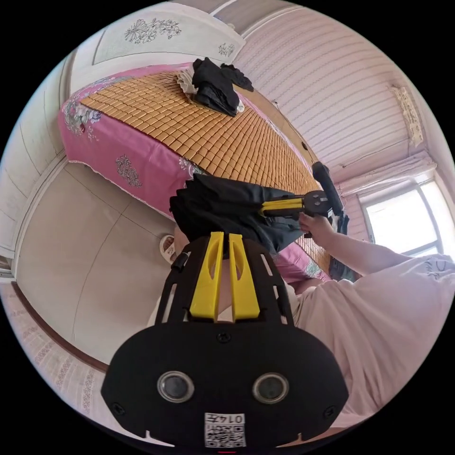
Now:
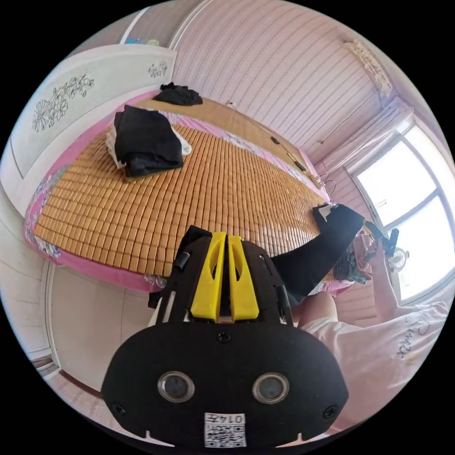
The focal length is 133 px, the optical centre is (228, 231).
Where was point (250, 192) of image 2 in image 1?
[278, 162]
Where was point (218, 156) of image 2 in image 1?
[260, 127]
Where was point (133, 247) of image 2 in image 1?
[180, 135]
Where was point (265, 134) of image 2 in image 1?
[298, 138]
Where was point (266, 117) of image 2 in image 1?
[303, 126]
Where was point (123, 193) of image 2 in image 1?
[183, 107]
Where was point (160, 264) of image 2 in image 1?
[200, 157]
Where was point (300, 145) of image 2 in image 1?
[323, 162]
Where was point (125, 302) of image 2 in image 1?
[117, 225]
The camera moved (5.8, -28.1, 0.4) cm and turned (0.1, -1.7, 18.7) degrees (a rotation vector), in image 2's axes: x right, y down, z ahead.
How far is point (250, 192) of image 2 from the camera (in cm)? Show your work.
Same point in image 1: (278, 162)
Lens distortion: too large to triangulate
Estimated depth ~ 69.0 cm
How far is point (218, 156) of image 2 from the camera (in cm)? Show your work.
Same point in image 1: (260, 127)
Lens distortion: too large to triangulate
Estimated depth ~ 70.2 cm
